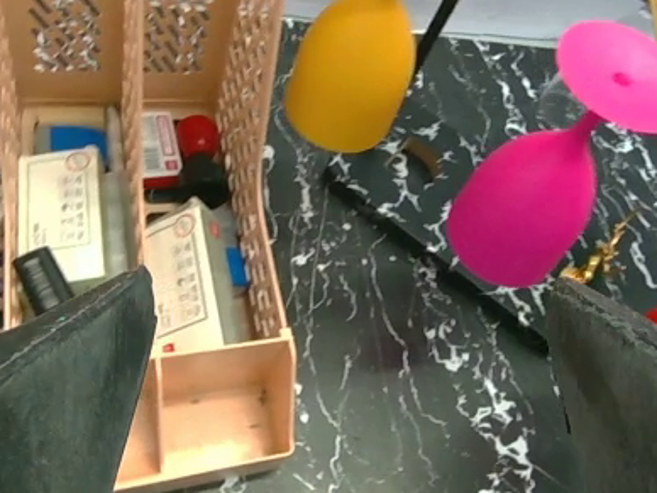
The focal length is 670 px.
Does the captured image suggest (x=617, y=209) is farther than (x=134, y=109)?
Yes

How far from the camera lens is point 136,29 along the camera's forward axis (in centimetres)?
37.9

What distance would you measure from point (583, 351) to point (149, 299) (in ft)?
0.302

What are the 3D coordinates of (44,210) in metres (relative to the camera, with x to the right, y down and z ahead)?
(-0.195, -0.025, 0.462)

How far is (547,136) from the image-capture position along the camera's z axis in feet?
1.255

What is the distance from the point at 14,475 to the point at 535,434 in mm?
506

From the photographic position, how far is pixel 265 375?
0.473 metres

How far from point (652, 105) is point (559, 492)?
0.327 m

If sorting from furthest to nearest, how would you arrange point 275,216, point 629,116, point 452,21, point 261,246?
1. point 452,21
2. point 275,216
3. point 261,246
4. point 629,116

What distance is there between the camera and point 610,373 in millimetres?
110

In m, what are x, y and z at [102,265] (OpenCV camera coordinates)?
(-0.149, 0.012, 0.447)

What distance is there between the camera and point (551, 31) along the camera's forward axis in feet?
2.645

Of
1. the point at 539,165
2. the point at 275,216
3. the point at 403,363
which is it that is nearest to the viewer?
the point at 539,165

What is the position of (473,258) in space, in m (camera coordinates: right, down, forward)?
(0.098, 0.008, 0.446)

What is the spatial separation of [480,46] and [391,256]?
324 mm

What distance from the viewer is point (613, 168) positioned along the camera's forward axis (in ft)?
2.355

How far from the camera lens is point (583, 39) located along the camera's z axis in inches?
13.08

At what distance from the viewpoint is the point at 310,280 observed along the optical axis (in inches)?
21.72

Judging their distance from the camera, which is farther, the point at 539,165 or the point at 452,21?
the point at 452,21

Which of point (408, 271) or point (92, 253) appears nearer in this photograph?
point (92, 253)

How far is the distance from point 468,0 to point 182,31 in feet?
1.264

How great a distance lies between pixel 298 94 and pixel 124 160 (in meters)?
0.175

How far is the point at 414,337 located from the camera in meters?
0.552
